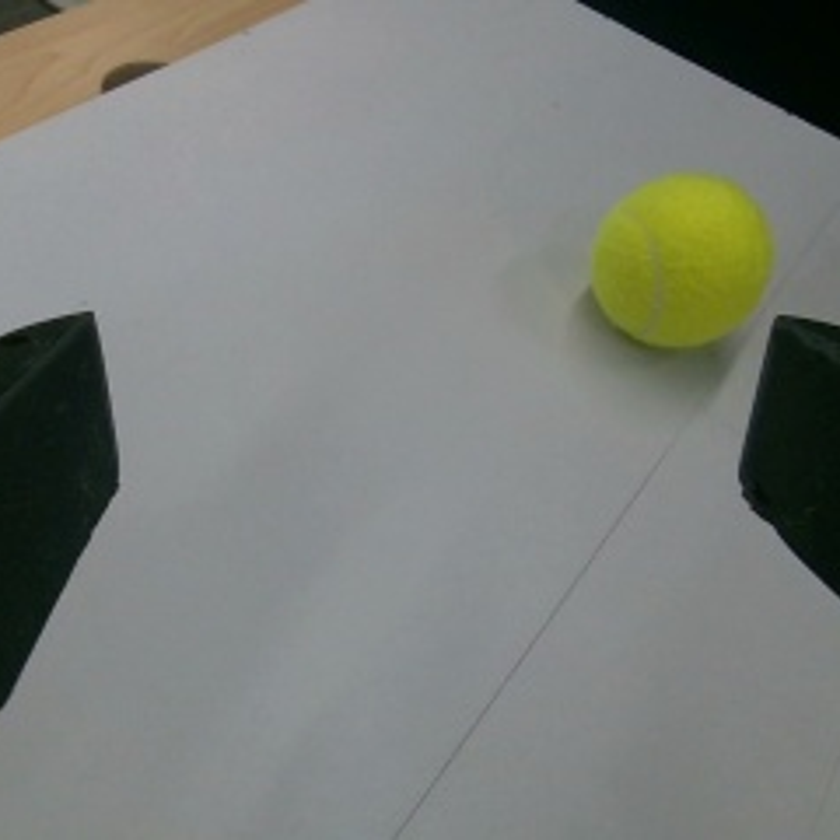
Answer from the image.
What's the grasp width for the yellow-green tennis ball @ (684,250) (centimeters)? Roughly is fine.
roughly 6 centimeters
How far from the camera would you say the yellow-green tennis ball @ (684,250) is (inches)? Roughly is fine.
roughly 11 inches
